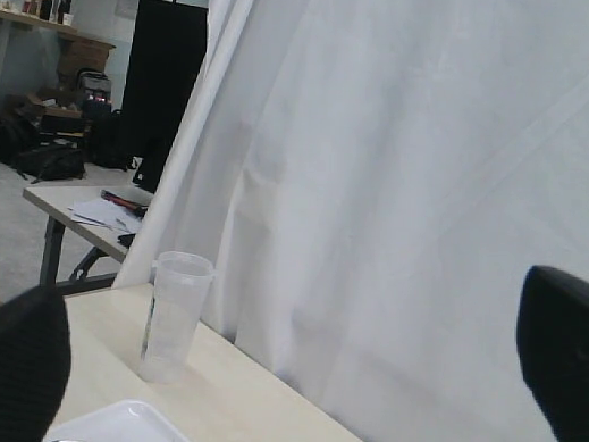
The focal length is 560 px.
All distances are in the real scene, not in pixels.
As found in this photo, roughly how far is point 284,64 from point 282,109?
0.078 metres

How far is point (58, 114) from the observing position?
4.640 m

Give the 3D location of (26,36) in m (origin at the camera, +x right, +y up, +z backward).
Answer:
(-2.230, 1.530, -4.516)

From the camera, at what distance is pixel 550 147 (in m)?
0.725

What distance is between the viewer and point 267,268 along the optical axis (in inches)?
37.30

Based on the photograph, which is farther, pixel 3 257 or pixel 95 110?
pixel 95 110

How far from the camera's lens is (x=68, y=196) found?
1.570m

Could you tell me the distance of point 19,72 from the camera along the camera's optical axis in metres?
4.582

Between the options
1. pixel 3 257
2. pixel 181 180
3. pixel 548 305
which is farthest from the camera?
pixel 3 257

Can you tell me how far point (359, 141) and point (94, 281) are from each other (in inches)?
42.15

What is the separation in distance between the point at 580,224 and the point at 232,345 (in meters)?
0.568

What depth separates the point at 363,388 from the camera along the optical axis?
0.872 meters

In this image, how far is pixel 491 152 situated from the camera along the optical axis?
2.508 feet

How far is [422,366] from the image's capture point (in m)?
0.818

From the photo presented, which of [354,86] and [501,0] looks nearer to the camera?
[501,0]

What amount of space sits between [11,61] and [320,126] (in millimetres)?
4461

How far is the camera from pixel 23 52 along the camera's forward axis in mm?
4547

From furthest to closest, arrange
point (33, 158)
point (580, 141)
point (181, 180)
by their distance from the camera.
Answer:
1. point (33, 158)
2. point (181, 180)
3. point (580, 141)

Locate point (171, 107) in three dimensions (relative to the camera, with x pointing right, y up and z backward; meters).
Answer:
(-0.331, 0.306, -1.483)

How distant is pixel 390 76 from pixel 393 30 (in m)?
0.071

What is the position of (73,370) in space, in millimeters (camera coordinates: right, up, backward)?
(-303, -205, -774)

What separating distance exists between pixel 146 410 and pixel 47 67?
4.779 metres
